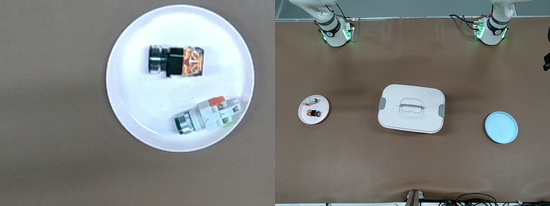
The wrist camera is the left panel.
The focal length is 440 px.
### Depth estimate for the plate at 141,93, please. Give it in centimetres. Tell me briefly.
In camera coordinates, the plate at 141,93 has a depth of 56.8 centimetres.

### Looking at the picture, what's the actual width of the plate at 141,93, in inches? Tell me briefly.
The true width of the plate at 141,93 is 7.3 inches.

